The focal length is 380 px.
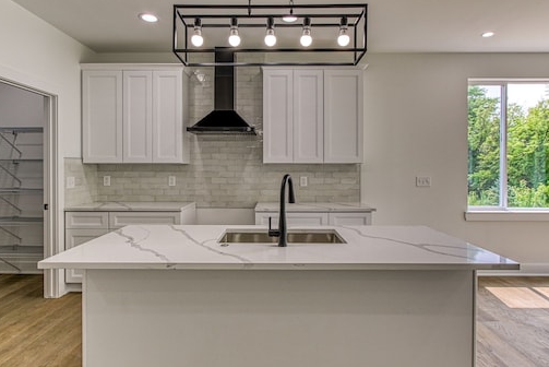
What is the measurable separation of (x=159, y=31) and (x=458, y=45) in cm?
315

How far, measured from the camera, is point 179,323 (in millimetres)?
1816

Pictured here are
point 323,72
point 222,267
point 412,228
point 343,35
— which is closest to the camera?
point 222,267

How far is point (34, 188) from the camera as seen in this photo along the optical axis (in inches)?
179

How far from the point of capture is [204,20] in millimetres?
3243

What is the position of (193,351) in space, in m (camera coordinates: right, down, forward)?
(-0.39, 0.80, 1.82)

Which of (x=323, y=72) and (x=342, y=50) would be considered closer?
(x=342, y=50)

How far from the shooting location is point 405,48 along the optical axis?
416cm

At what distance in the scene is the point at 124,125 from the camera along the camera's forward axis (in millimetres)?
4025

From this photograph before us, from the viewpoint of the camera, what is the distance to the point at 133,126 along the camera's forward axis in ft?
13.2

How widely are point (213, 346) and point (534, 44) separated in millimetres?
4400

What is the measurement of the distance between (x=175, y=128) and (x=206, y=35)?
3.33 feet

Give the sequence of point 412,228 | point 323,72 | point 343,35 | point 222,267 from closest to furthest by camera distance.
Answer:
point 222,267
point 343,35
point 412,228
point 323,72

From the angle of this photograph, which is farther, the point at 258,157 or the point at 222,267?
the point at 258,157

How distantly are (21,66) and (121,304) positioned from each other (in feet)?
8.01

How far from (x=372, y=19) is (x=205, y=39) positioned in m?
1.69

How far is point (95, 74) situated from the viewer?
3998mm

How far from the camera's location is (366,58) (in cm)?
436

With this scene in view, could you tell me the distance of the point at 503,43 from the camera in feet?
13.0

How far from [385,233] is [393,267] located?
73 centimetres

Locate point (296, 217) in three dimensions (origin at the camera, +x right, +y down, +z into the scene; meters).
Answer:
(0.22, 0.34, 3.80)

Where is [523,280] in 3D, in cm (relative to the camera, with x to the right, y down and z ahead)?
(281, 109, 428)
